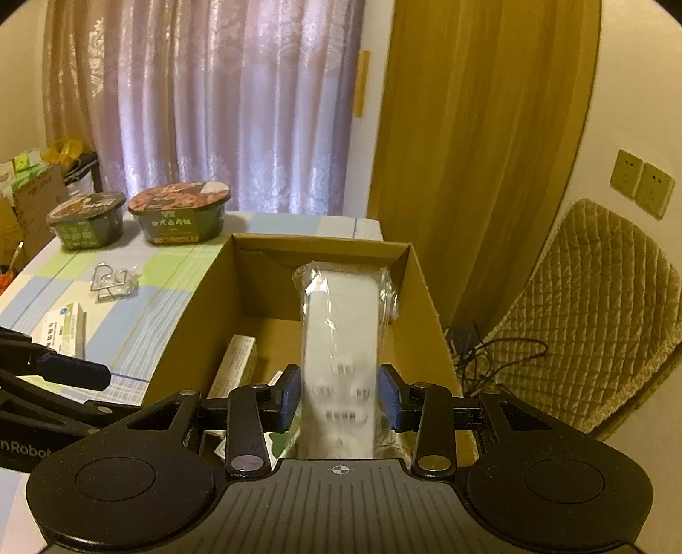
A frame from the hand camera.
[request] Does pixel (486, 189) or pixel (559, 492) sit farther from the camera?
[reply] Pixel (486, 189)
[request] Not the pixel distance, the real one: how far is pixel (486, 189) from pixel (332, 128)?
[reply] 35.5 in
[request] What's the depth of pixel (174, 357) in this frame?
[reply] 8.8 in
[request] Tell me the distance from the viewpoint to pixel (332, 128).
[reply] 50.9 in
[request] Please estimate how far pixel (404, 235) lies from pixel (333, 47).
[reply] 38.7 in
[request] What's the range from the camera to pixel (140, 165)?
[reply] 50.7 in
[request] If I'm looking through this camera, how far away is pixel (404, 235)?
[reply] 28.5 in
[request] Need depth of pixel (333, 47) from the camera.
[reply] 41.4 in
